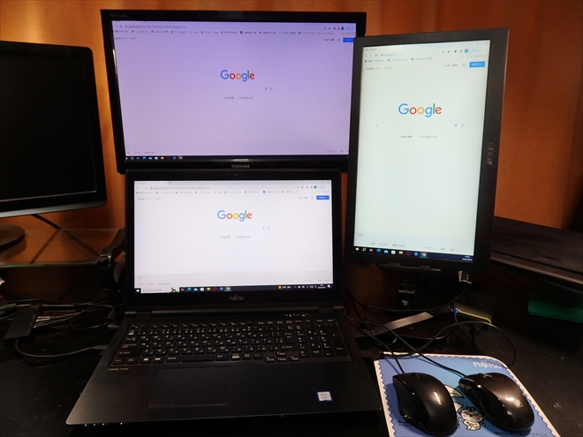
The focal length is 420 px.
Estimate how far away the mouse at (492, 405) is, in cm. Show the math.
Endpoints: (476, 373), (528, 430)
Physical size ≈ 10.3 cm
Size in the image = √((528 - 476)² + (430 - 373)²) = 77 px
Distance from the camera = focal length · physical size / size in the image = 420 · 10.3 / 77 = 56.2 cm
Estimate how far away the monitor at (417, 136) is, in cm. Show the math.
Endpoints: (431, 33), (415, 269)
Physical size ≈ 38.8 cm
Size in the image = √((431 - 415)² + (269 - 33)²) = 237 px
Distance from the camera = focal length · physical size / size in the image = 420 · 38.8 / 237 = 68.8 cm
